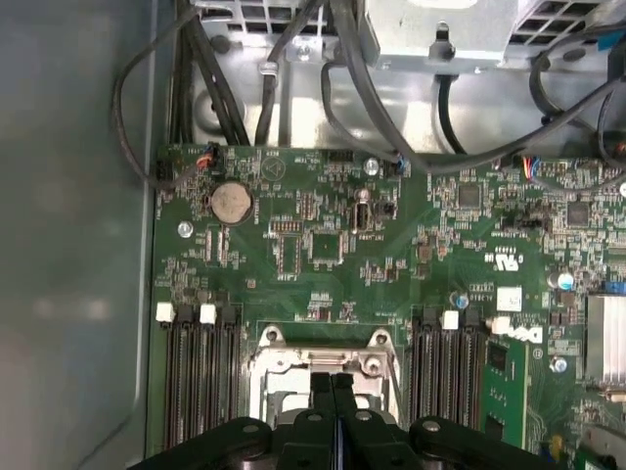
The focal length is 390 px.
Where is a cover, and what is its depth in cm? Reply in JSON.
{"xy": [285, 359], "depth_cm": 19.2}
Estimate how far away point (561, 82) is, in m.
0.219
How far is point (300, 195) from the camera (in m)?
0.201
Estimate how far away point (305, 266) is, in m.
0.200
